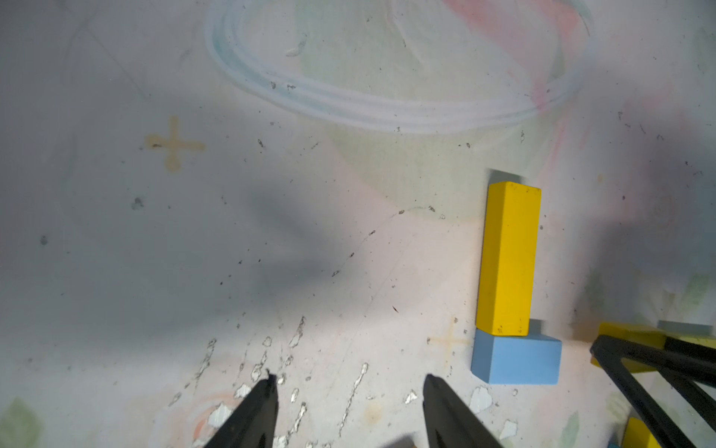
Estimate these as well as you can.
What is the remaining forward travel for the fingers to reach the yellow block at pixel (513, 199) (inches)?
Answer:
3.4 inches.
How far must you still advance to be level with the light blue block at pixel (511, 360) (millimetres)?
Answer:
Roughly 46 millimetres ahead of the tips.
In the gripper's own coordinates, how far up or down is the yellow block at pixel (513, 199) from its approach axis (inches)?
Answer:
It's 1.5 inches up.
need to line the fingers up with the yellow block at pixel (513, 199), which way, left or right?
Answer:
My answer: right.
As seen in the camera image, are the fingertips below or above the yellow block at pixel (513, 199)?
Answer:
The fingertips appear below the yellow block at pixel (513, 199) in the camera image.
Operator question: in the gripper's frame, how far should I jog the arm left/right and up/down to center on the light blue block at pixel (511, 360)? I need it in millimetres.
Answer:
It's 101 millimetres right and 47 millimetres down.
